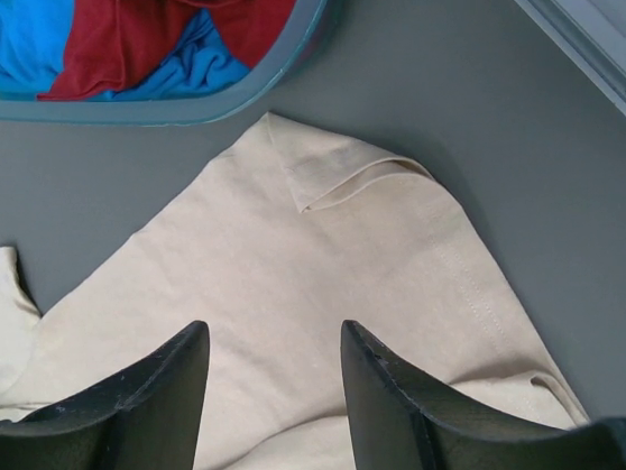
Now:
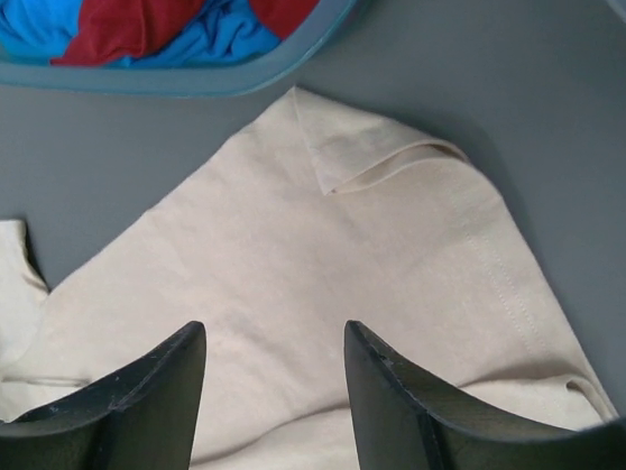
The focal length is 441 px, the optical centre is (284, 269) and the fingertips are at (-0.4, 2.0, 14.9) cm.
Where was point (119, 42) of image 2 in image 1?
[101, 76]
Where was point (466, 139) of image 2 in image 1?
[426, 154]
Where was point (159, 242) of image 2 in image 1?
[147, 264]
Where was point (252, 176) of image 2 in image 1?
[232, 197]
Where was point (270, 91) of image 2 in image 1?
[244, 117]
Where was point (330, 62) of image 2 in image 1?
[298, 88]
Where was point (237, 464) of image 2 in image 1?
out of view
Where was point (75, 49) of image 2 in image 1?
[60, 85]
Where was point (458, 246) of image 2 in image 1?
[425, 254]
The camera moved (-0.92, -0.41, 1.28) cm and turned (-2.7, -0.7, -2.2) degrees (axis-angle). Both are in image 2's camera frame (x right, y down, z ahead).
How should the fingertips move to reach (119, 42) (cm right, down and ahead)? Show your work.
Match in image 1: (101, 76)
Lens distortion: small
Without the rotation = (101, 76) rotated by (2.7, 0.7, 2.2) degrees = (111, 45)
Shift in x = 111 - 119 = -8 px, too small to triangulate
Estimated depth ≈ 23.0 cm
Right of the camera ≈ -8.7 cm
Down from the camera ≈ -12.0 cm
From the fingertips = (right, down, depth) - fingertips = (-8.7, -12.0, 23.0) - (-0.4, 2.0, 14.9) = (-8.3, -14.0, 8.1) cm
Would the fingertips close on that exact spot? no
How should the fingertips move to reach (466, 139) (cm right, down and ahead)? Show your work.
Match in image 1: (426, 154)
Lens distortion: small
Without the rotation = (426, 154) rotated by (2.7, 0.7, 2.2) degrees = (439, 137)
Shift in x = 439 - 466 = -27 px
Pixels from centre = 439 - 284 = 155 px
Depth = (focal length * move right - pixels from centre * move ahead) / shift = (441 * (-0.92) - 155 * 1.28) / (-27) = (-405.72 - 198.4) / (-27) = -604.12 / (-27) = 22.4 cm
Right of the camera = (x - centre x) * depth / focal length = (466 - 284) * 22.4 / 441 = 9.2 cm
Down from the camera = (y - centre y) * depth / focal length = (139 - 269) * 22.4 / 441 = -6.6 cm
From the fingertips = (right, down, depth) - fingertips = (9.2, -6.6, 22.4) - (-0.4, 2.0, 14.9) = (9.6, -8.6, 7.5) cm
Would the fingertips close on that exact spot? no
